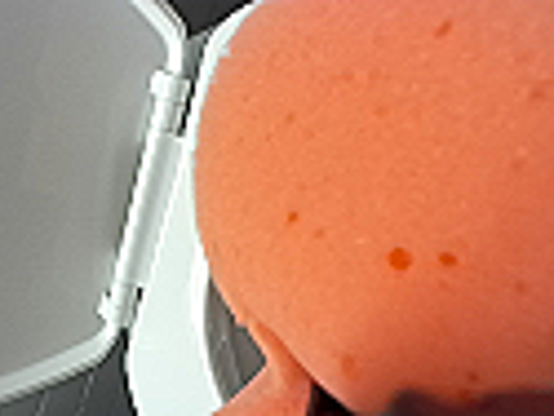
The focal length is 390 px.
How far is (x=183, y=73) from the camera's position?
296mm

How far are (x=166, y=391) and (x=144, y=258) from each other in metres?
0.104

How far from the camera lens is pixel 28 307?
302 millimetres

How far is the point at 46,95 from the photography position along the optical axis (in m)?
0.269

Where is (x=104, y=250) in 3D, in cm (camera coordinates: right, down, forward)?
(-14.1, 3.4, 31.9)

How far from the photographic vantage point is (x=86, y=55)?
0.272m

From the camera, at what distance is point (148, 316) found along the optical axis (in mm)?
319

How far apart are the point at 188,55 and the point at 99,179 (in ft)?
0.383

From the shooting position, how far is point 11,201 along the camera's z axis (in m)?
0.276

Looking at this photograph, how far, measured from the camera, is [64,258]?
30.6 cm

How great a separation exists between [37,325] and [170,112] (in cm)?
19.9

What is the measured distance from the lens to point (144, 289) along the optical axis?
0.322 m

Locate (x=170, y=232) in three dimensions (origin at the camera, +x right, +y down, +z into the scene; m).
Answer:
(-0.083, 0.019, 0.304)

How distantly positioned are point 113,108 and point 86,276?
137 mm

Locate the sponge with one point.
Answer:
(423, 201)
